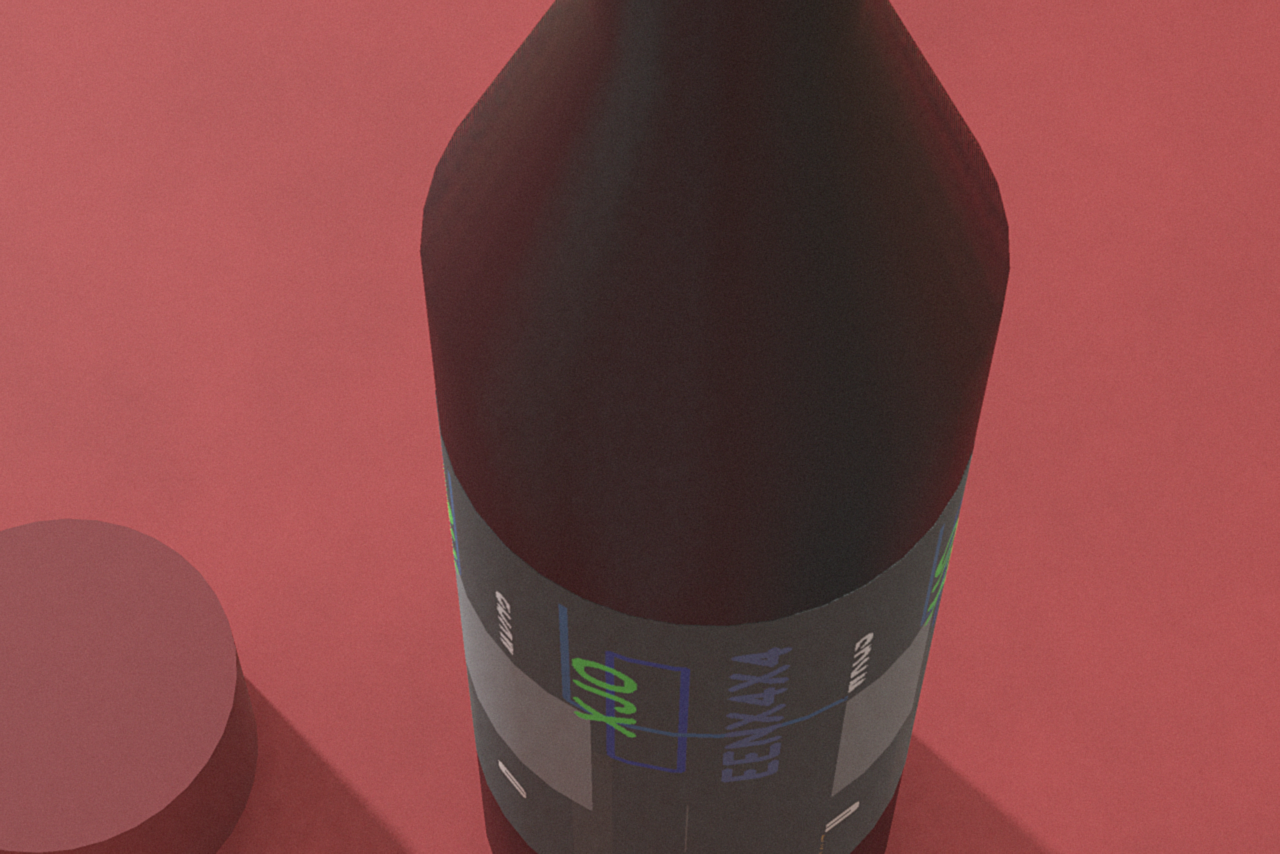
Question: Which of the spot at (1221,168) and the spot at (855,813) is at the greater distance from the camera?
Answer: I'd go with the spot at (1221,168).

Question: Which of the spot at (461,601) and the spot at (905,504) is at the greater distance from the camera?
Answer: I'd go with the spot at (461,601).

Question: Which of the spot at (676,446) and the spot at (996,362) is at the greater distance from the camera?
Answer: I'd go with the spot at (996,362).

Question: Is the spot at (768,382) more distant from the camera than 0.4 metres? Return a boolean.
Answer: false

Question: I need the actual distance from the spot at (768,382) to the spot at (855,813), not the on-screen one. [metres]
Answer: Close to 0.144 metres.

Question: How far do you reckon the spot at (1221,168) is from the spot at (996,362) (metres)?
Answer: Around 0.069 metres, point to point.

